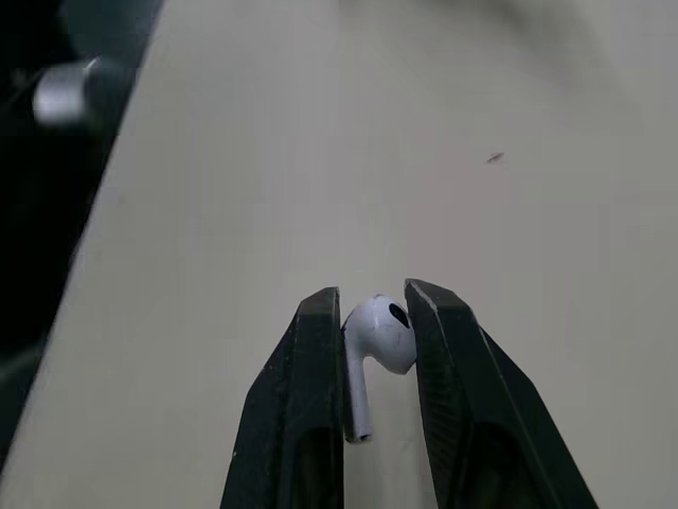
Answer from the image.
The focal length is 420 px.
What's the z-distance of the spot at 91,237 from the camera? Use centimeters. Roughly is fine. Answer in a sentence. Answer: The spot at 91,237 appears at a camera distance of 17 cm.
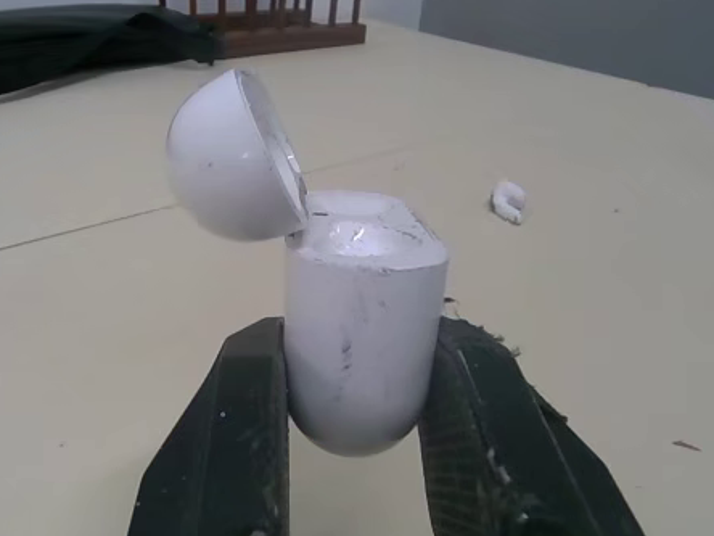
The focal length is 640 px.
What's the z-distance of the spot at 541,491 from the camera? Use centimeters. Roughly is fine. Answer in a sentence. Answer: The spot at 541,491 appears at a camera distance of 6 cm.
